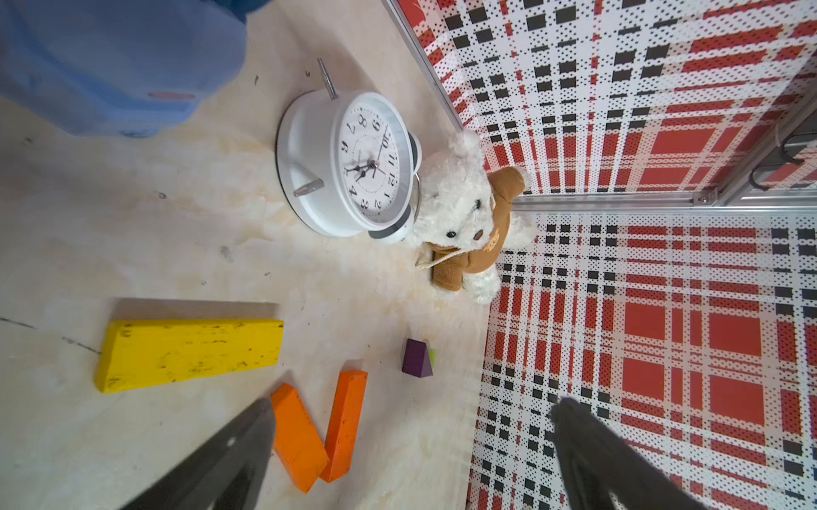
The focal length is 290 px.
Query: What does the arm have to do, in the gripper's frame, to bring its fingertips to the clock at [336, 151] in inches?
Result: Left 2.0 inches; up 2.3 inches; forward 5.3 inches.
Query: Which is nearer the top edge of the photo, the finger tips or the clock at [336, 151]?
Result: The clock at [336, 151].
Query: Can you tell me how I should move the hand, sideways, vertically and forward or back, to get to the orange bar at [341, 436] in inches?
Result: Left 2.6 inches; down 7.2 inches; forward 4.2 inches.
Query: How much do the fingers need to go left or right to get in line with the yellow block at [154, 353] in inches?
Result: Left 5.2 inches.
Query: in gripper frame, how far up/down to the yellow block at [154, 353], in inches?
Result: Down 0.8 inches.
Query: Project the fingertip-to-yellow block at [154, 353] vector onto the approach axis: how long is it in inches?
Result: Roughly 1.8 inches.
